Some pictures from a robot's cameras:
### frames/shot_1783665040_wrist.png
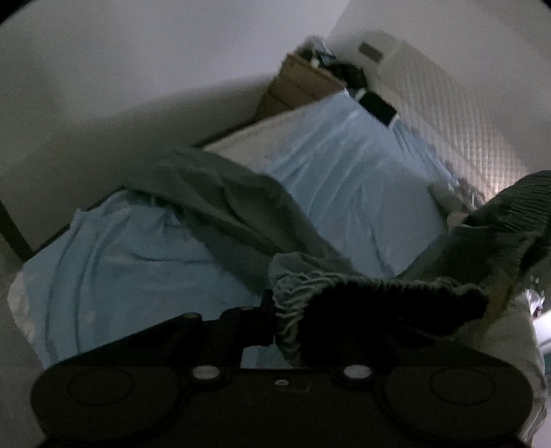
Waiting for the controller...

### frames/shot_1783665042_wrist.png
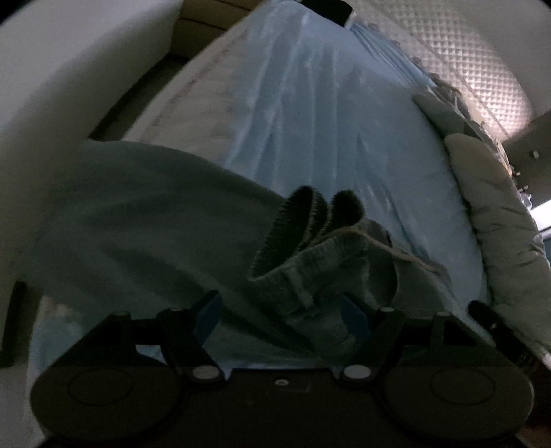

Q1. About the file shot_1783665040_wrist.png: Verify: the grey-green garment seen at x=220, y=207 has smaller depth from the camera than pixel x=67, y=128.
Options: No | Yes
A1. Yes

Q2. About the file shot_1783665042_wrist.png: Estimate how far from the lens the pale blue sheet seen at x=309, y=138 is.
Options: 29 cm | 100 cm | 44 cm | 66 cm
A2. 44 cm

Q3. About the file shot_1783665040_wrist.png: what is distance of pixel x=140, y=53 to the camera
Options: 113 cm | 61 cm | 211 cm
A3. 61 cm

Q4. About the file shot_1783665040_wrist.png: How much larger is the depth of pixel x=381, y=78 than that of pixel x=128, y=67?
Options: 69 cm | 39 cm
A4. 69 cm

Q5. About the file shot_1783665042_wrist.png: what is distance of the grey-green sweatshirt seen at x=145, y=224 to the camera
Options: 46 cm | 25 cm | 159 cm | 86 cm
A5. 25 cm

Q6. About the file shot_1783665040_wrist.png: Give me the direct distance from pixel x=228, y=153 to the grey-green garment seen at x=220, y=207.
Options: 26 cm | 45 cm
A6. 26 cm

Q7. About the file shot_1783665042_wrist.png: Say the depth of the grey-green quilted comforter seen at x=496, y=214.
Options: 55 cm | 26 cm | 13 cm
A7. 55 cm

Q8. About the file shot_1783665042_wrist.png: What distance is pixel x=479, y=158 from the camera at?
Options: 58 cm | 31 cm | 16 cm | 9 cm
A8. 58 cm

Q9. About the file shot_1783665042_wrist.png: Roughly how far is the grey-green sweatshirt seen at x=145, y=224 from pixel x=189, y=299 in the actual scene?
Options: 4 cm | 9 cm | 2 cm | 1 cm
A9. 9 cm

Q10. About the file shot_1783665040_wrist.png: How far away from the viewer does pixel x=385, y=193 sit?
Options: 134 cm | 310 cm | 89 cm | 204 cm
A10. 89 cm

